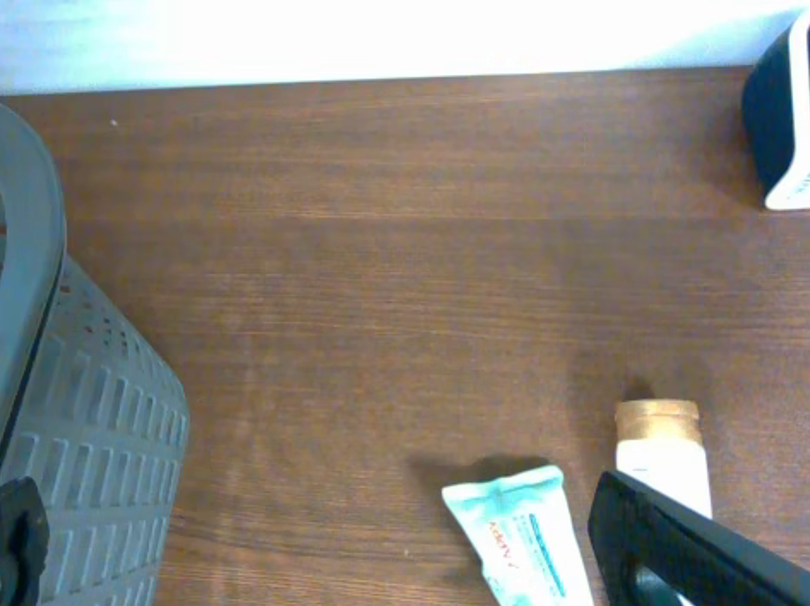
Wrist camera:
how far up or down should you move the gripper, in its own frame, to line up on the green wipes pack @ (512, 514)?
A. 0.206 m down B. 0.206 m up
A. 0.206 m down
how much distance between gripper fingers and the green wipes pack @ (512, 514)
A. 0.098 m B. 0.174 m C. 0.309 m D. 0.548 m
C. 0.309 m
